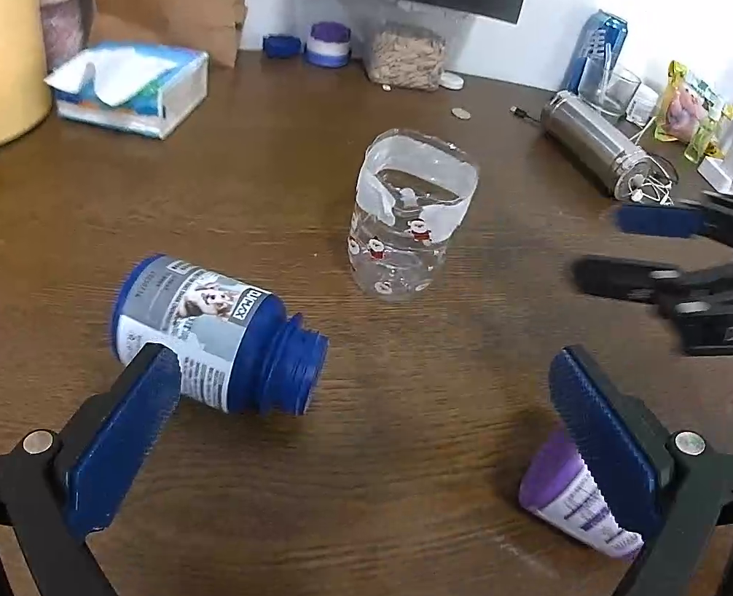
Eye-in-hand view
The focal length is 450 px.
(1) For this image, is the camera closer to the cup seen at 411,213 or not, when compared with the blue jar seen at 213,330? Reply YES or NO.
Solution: NO
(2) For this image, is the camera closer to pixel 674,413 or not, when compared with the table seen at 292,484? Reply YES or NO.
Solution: NO
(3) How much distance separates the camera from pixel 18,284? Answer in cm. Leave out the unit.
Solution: 23.3
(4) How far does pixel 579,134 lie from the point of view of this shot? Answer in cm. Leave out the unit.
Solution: 44.0
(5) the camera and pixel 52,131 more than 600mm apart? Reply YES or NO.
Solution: NO
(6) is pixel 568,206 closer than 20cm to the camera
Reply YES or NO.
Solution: NO
